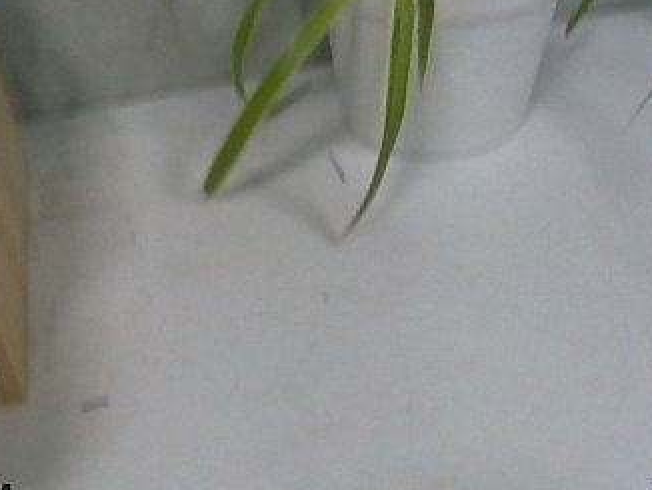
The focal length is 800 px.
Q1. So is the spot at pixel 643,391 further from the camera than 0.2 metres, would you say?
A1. yes

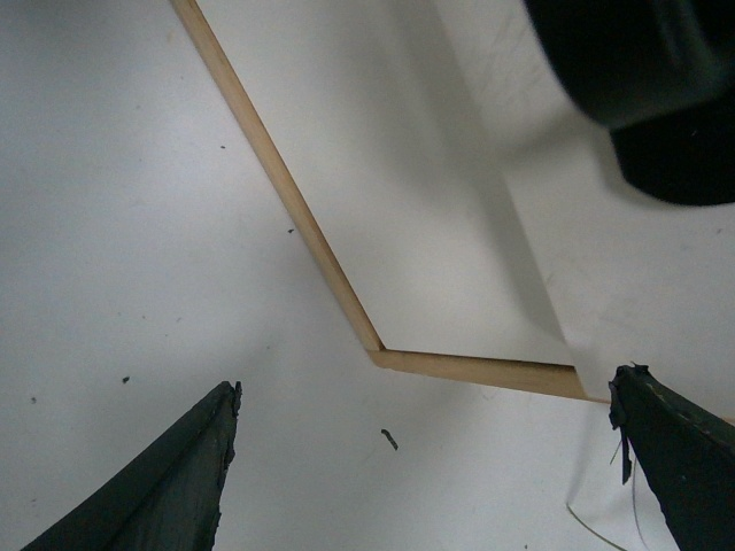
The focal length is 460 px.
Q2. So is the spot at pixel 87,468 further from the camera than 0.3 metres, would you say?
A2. no

